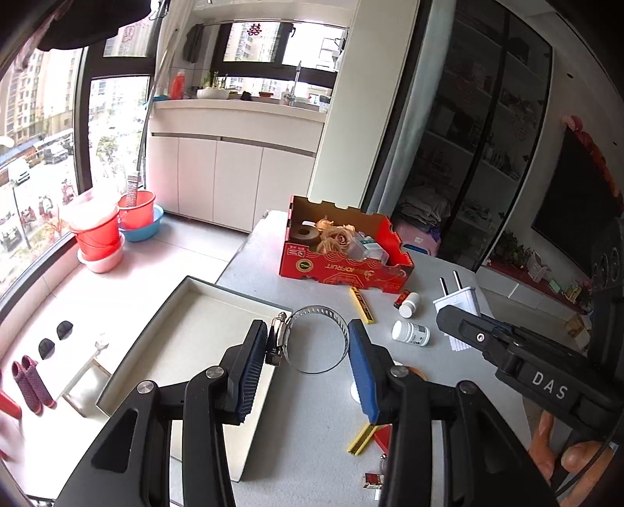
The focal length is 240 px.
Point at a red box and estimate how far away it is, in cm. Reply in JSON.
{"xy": [300, 261], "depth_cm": 47.9}
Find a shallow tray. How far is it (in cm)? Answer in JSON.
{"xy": [202, 319], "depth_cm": 37.0}
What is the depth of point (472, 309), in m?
0.136
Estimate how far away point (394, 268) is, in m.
0.487
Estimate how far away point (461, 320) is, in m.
0.132
